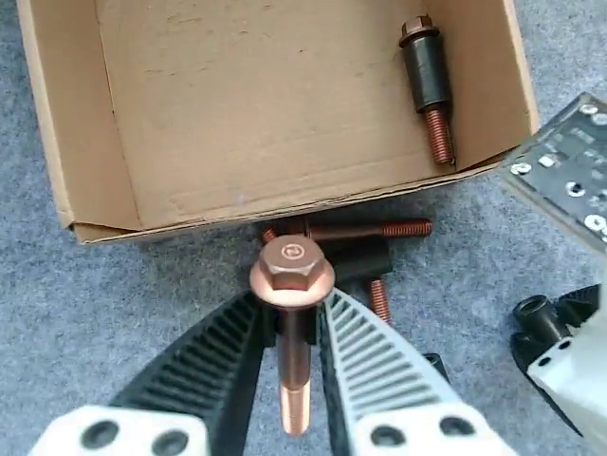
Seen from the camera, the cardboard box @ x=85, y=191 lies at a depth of 16.7 centimeters.
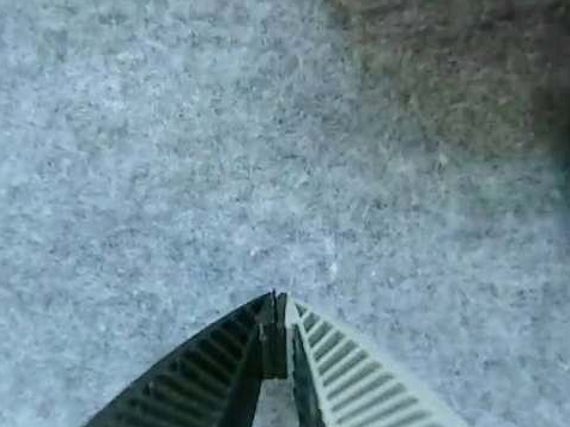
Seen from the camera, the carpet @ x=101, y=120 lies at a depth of 13.0 centimeters.
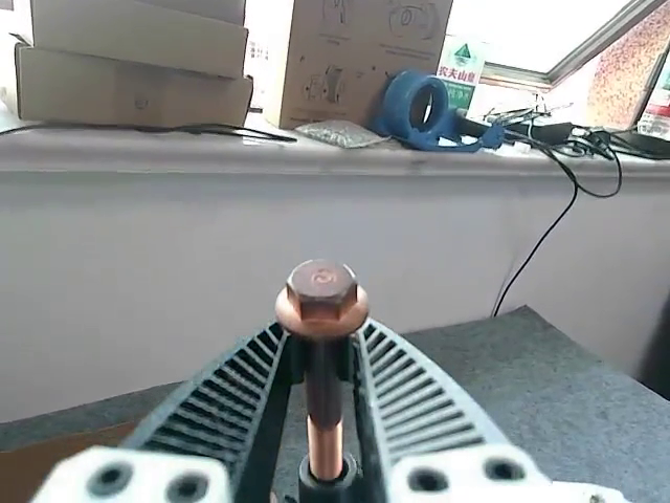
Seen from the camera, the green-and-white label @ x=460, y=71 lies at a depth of 56.0 centimeters.
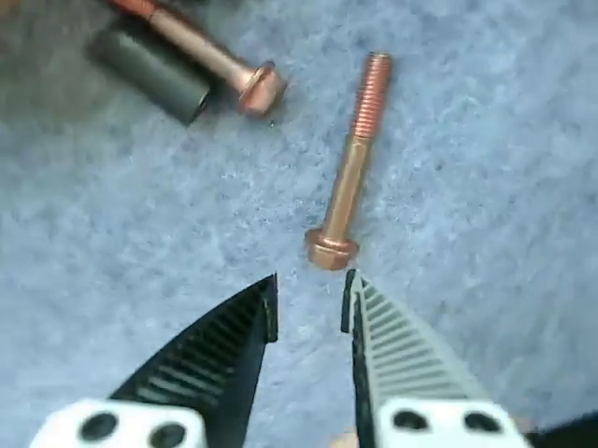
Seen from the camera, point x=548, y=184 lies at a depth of 14.9 centimeters.
